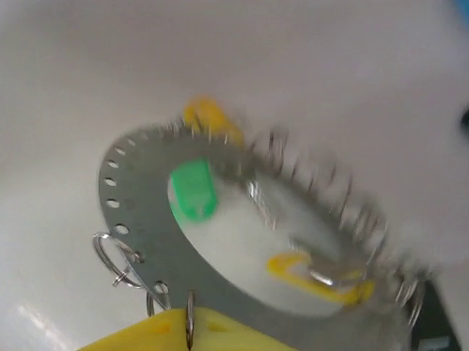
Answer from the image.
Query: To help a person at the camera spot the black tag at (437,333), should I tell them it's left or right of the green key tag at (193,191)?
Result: right
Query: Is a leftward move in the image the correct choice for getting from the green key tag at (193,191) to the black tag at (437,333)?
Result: no
